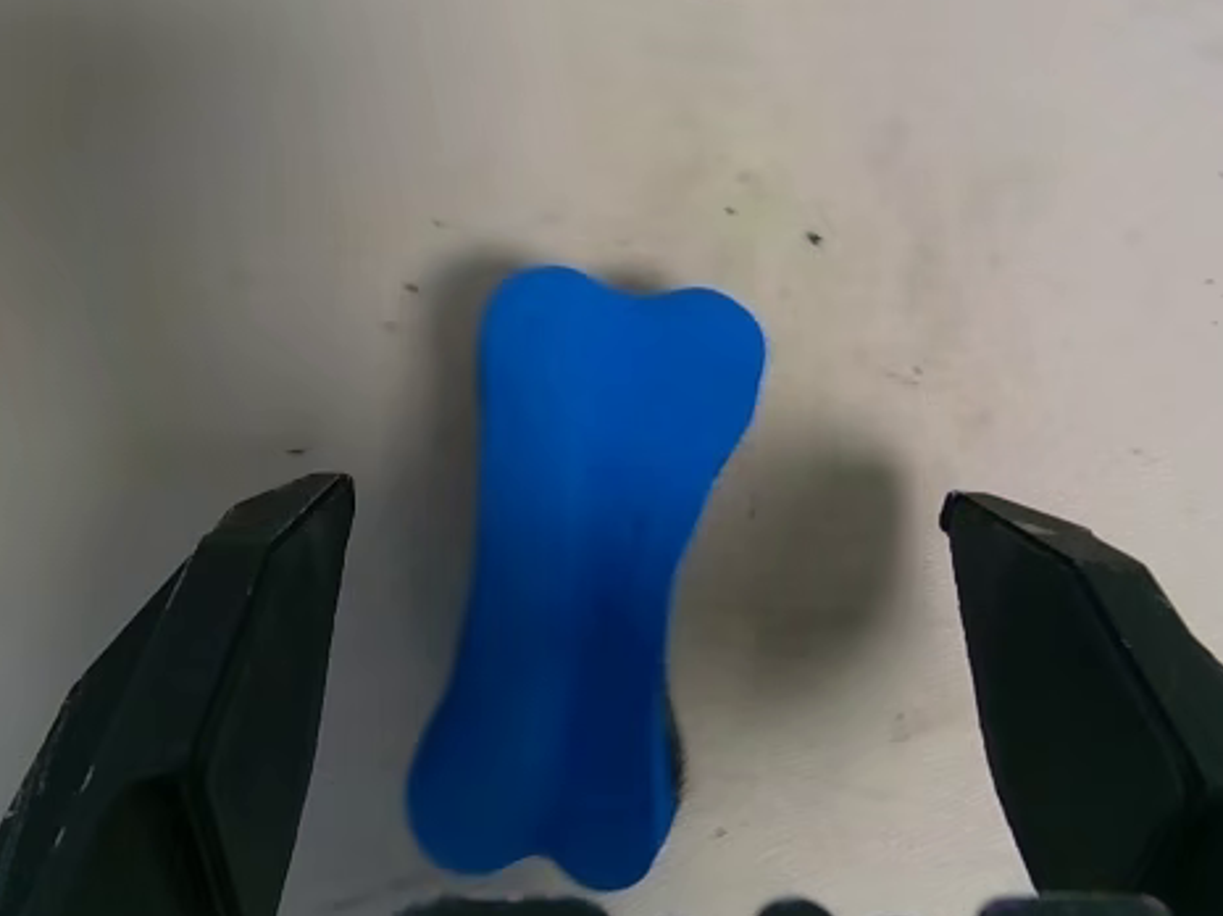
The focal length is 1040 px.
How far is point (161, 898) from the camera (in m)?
0.078
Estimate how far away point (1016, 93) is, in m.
0.133
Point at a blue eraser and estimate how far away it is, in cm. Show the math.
Position in the image: (619, 396)
Endpoints: (542, 853), (630, 294)
Size in the image = √((630 − 542)² + (853 − 294)²) = 566 px
Physical size ≈ 7.0 cm
Distance = focal length × physical size ÷ size in the image = 1040 × 7.0 ÷ 566 = 12.9 cm
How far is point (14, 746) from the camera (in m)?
0.136
